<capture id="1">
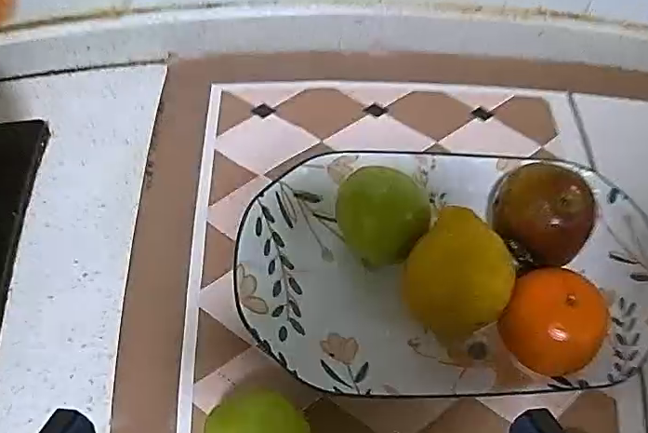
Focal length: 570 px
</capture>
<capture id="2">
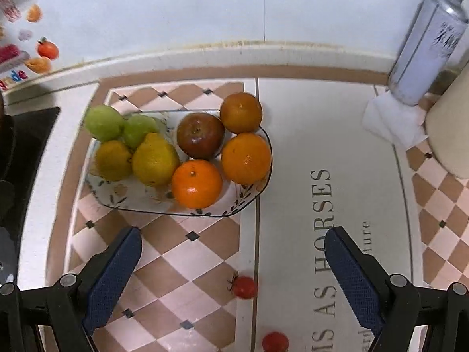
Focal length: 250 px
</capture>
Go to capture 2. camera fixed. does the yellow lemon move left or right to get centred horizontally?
right
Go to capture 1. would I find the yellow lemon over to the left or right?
right
